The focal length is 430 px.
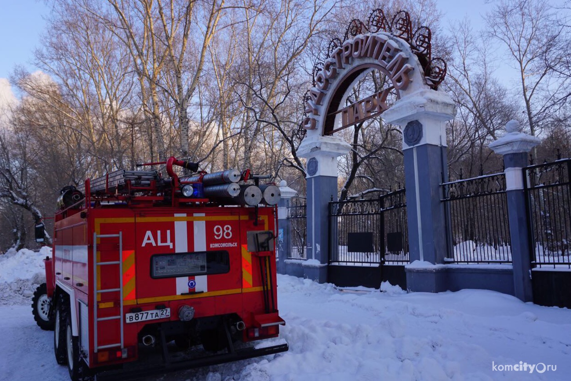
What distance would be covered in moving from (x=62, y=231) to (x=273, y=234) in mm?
3652

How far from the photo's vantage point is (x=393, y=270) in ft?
34.5

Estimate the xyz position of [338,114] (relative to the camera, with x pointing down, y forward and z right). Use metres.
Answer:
(-2.30, 12.89, 1.60)

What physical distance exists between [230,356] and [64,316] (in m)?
3.09

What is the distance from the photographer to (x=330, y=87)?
502 inches

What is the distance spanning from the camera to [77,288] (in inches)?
217

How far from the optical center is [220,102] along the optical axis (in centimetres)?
2292

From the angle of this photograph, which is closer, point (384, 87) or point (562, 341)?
point (562, 341)

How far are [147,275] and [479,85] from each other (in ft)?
83.2

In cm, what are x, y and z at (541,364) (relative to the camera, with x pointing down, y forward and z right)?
(208, 511, 306)

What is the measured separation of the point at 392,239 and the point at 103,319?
24.2 ft

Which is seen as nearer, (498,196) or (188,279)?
(188,279)

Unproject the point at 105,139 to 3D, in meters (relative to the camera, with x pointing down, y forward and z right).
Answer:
(-3.21, 27.09, -11.39)

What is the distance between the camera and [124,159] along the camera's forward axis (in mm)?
29406

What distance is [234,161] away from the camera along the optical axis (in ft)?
88.6

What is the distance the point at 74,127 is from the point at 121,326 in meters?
29.1

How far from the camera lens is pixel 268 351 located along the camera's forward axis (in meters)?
5.50

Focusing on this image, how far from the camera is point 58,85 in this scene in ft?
99.8

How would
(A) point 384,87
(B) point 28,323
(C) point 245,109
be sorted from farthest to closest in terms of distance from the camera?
(C) point 245,109, (A) point 384,87, (B) point 28,323

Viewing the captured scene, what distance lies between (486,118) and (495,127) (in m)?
0.71

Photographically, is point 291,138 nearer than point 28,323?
No

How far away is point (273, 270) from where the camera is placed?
6.00 metres

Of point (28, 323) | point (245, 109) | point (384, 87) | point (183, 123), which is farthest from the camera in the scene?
point (245, 109)
